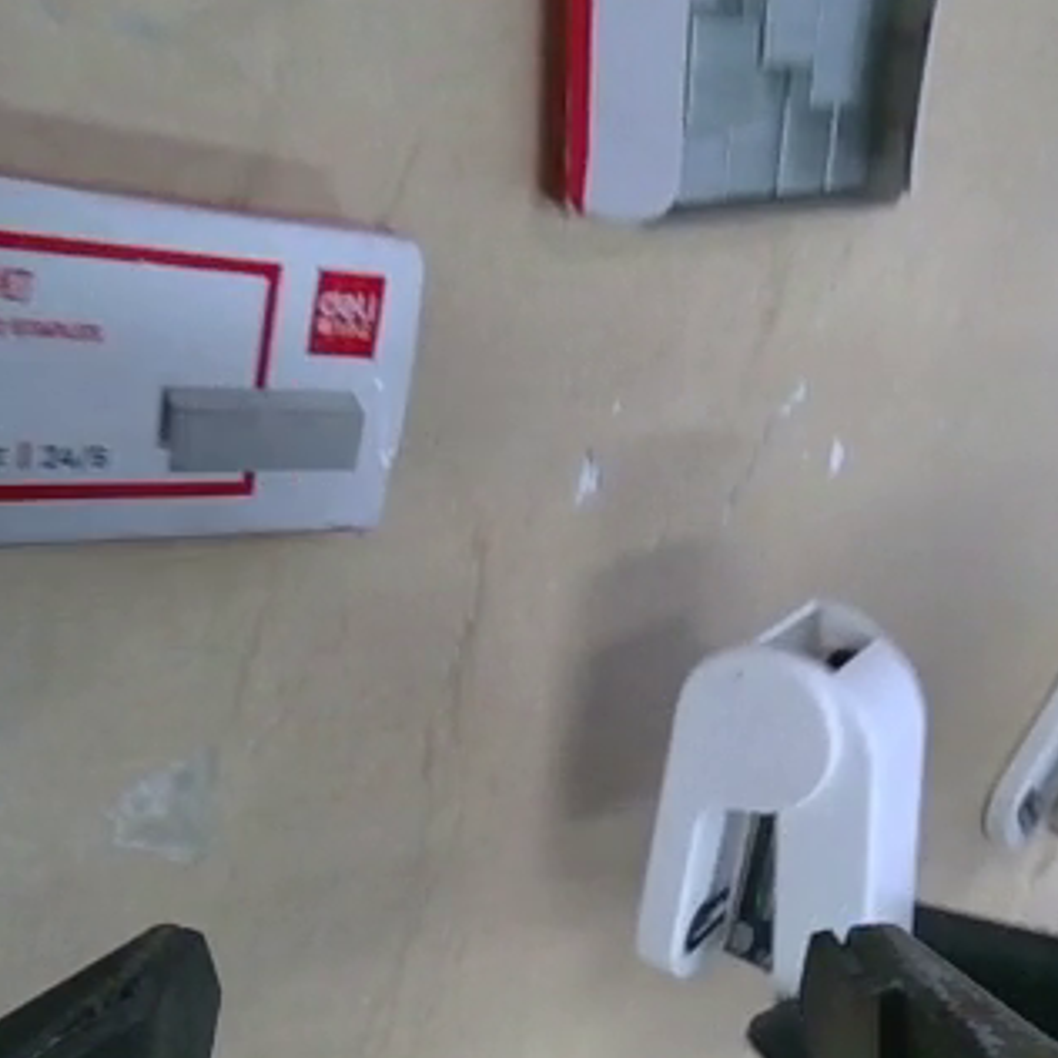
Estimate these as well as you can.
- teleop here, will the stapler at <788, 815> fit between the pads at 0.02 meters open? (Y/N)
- N
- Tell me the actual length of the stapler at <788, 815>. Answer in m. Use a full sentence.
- The estimated length of the stapler at <788, 815> is 0.057 meters.
